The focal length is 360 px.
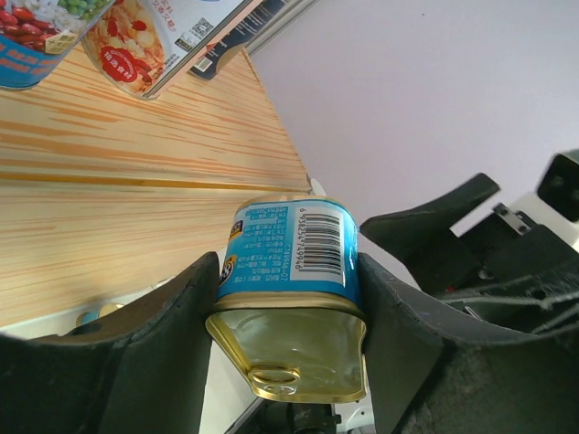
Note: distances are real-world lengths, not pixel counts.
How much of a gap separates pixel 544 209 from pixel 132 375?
30.5 cm

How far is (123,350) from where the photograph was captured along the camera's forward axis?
2.33 inches

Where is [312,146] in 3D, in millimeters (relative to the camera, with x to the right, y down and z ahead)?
(55, -171, 867)

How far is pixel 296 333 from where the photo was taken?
12.1 centimetres

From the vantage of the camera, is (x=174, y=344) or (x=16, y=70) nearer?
(x=174, y=344)

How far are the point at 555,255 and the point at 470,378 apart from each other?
241 mm

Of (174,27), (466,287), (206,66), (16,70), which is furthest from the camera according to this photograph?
(206,66)

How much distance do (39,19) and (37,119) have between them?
0.048 m

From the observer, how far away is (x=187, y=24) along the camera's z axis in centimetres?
21.9

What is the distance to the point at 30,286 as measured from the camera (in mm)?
290

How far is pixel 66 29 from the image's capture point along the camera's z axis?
154 millimetres

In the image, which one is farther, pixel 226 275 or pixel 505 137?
pixel 505 137

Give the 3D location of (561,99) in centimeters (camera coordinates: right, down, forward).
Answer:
(50.9, -22.1, 65.7)

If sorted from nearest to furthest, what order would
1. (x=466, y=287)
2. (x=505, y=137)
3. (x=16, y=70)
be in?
(x=16, y=70) → (x=466, y=287) → (x=505, y=137)

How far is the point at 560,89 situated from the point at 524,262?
0.596m

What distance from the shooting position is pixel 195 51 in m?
0.239

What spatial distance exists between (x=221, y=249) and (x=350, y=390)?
1.284ft

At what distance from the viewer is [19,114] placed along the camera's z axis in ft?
0.543

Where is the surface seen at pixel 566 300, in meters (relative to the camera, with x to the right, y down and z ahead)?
(0.171, 0.051, 0.215)

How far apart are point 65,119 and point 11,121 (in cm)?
3.0

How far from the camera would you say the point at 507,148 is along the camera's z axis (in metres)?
0.700

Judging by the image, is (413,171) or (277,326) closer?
(277,326)

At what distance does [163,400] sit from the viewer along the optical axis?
78 millimetres
